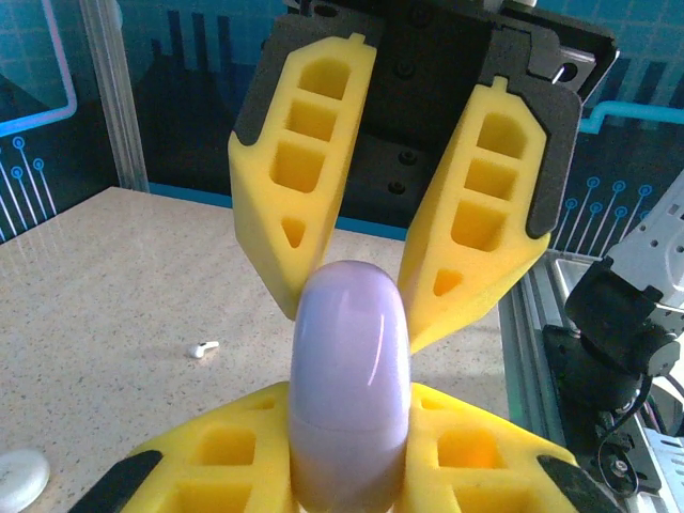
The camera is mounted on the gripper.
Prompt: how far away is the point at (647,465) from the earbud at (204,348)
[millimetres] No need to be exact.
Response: About 434 millimeters apart.

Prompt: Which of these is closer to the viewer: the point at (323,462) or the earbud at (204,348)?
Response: That would be the point at (323,462).

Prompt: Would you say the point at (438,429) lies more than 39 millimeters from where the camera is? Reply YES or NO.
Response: YES

